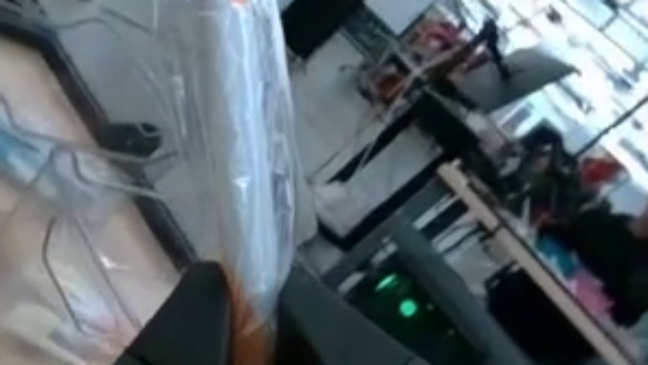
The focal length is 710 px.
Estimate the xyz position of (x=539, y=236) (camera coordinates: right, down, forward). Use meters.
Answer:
(0.965, 0.248, 3.565)

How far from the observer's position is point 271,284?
0.096 meters

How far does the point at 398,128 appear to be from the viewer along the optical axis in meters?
3.871

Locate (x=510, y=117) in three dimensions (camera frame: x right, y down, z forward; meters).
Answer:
(0.918, -0.332, 3.883)

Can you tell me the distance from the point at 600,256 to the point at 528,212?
35.8cm

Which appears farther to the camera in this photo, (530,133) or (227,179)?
(530,133)

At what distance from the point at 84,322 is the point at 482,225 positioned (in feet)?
10.071

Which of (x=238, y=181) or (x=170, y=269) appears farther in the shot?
(x=170, y=269)

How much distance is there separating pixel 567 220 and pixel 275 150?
12.065ft

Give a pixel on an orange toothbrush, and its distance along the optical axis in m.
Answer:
[214, 16], 0.103 m

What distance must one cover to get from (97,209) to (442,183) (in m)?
3.050

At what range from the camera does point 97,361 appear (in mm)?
443

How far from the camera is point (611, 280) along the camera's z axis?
11.591 ft

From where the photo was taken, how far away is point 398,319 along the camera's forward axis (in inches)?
120.39

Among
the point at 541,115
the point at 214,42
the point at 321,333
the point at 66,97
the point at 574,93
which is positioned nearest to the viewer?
the point at 321,333

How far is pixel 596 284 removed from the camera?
3.527 metres

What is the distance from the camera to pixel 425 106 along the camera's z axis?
3.708m

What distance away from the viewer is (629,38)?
475.4 centimetres
